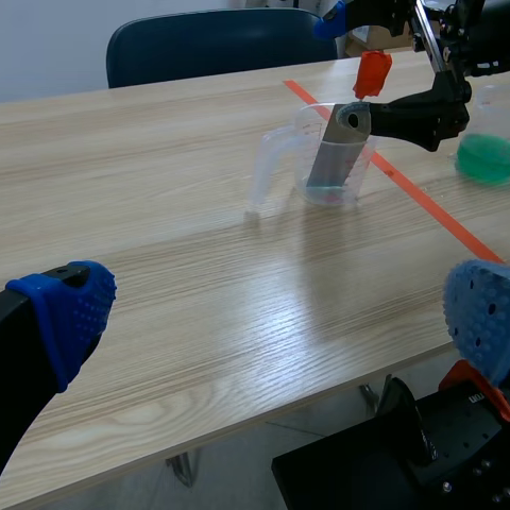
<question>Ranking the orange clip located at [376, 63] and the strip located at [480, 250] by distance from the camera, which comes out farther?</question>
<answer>The strip.</answer>
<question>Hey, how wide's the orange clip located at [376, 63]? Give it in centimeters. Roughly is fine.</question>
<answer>2 cm.</answer>
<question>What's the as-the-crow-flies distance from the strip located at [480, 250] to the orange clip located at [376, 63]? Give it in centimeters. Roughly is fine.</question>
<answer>23 cm.</answer>
